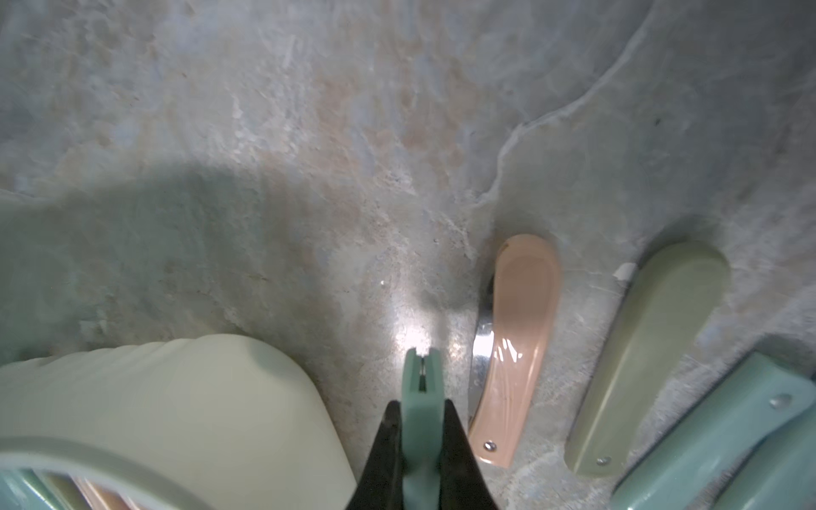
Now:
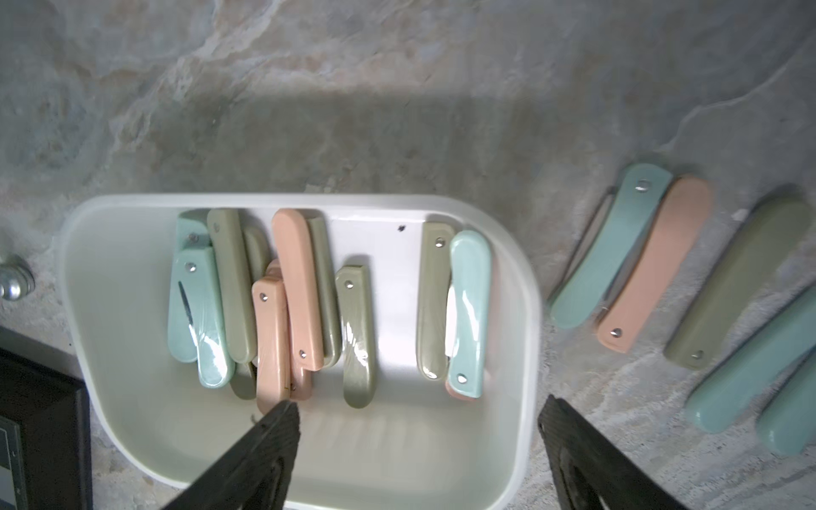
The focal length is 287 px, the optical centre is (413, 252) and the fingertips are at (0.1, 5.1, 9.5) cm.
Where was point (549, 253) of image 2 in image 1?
[383, 357]
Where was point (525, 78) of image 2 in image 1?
[260, 140]
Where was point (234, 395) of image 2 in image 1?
out of view
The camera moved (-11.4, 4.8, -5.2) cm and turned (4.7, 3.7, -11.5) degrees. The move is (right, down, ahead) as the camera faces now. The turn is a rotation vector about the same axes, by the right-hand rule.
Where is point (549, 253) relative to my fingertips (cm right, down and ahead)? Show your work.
Same point in image 1: (383, 357)
Lens distortion: small
With the camera's turn undone = (383, 357) rotated by (-4.7, -3.7, 11.5) degrees = (339, 375)
Disparity in x = 339 - 549 = -210 px
Pixels from centre = 339 - 413 = -74 px
Depth = (focal length · move right - pixels from centre · move ahead) / disparity = (287 · (-11.4) - (-74) · (-5.2)) / (-210) = (-3271.8 - 384.8) / (-210) = -3656.6 / (-210) = 17.4 cm
Right of the camera = (x - centre x) · depth / focal length = (549 - 413) · 17.4 / 287 = 8.2 cm
Down from the camera = (y - centre y) · depth / focal length = (253 - 252) · 17.4 / 287 = 0.1 cm
Offset = (right, down, depth) - fingertips = (8.2, 0.1, 17.4) - (0.1, 5.1, 9.5) = (8.1, -5.0, 7.9) cm
Between the fingers? no
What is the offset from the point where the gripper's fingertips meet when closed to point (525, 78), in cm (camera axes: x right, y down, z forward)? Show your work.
Same point in image 1: (260, 140)
Lens distortion: small
With the camera's turn undone = (260, 140) rotated by (-4.7, -3.7, 11.5) degrees = (265, 133)
Disparity in x = 265 - 525 = -260 px
Pixels from centre = 265 - 413 = -148 px
Depth = (focal length · move right - pixels from centre · move ahead) / disparity = (287 · (-11.4) - (-148) · (-5.2)) / (-260) = (-3271.8 - 769.6) / (-260) = -4041.4 / (-260) = 15.5 cm
Right of the camera ≈ 6.1 cm
Down from the camera ≈ -8.8 cm
Offset = (right, down, depth) - fingertips = (6.1, -8.8, 15.5) - (0.1, 5.1, 9.5) = (6.0, -13.9, 6.0) cm
Between the fingers? no
